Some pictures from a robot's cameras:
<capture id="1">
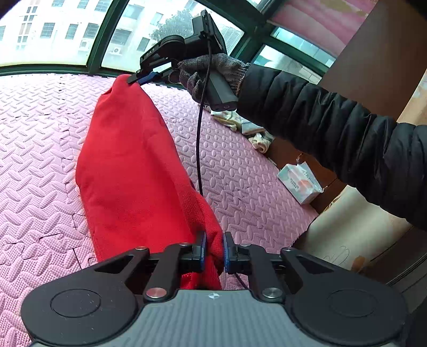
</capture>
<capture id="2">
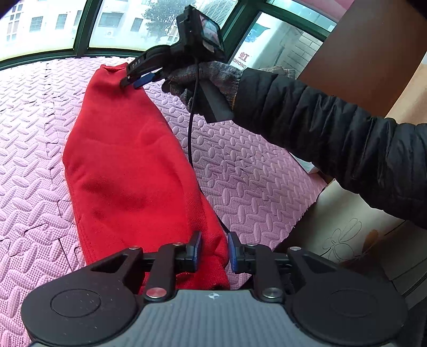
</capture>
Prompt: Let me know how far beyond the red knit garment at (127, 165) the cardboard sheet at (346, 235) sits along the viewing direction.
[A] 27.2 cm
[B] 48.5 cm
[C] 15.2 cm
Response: [C]

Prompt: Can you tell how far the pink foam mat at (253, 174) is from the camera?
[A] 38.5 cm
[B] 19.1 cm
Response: [A]

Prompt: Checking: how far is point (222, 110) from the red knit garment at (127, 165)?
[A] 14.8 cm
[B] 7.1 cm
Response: [A]

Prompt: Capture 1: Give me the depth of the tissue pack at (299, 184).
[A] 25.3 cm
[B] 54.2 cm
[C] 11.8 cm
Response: [B]

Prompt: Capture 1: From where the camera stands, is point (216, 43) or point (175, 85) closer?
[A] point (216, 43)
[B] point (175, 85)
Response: [A]

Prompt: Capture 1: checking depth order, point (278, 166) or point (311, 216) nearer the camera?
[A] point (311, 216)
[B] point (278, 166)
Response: [A]

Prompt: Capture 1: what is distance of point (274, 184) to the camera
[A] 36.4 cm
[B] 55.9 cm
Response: [B]

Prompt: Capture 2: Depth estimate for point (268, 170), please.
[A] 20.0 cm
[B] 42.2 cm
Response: [B]

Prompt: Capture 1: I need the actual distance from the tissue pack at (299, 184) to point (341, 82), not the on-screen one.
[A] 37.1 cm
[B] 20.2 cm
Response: [A]

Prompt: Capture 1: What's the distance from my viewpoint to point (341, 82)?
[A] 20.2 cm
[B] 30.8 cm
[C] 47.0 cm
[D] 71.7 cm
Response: [C]

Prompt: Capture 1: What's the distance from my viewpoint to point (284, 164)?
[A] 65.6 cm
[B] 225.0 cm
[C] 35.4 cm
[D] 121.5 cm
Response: [A]

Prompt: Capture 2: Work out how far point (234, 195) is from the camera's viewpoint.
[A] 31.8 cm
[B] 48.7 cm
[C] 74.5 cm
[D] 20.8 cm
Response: [A]

